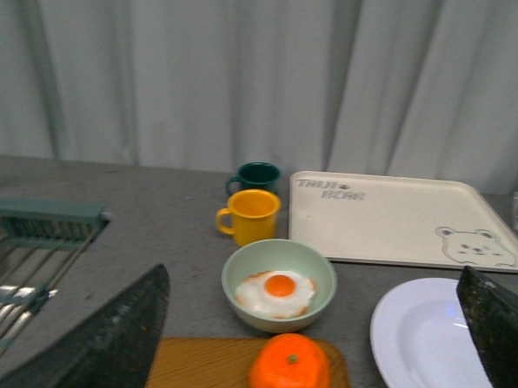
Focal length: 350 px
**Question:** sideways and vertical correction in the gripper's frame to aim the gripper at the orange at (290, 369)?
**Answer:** The in-plane displacement from the gripper axis to the orange at (290, 369) amounts to 1 mm to the right and 198 mm down.

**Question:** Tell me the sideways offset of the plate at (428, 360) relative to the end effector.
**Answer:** Around 157 mm to the right.

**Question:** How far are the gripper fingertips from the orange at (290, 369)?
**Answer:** 227 mm, roughly.

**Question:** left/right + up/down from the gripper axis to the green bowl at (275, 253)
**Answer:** The in-plane displacement from the gripper axis to the green bowl at (275, 253) amounts to 13 mm to the left and 213 mm down.

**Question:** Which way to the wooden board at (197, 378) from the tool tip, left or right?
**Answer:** Left.

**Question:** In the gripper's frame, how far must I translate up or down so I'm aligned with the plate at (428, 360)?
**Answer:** The up/down move of the end effector in its own frame that lines it up with the plate at (428, 360) is 266 mm down.

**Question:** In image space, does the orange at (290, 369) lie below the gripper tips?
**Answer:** Yes.

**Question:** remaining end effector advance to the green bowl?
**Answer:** 298 mm forward.

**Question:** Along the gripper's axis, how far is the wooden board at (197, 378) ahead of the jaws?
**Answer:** Estimated 137 mm.

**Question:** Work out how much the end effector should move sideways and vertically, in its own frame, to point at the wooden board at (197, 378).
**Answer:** You'd move 90 mm to the left and 248 mm down.

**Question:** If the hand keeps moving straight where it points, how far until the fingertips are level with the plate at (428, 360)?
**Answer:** Estimated 170 mm.

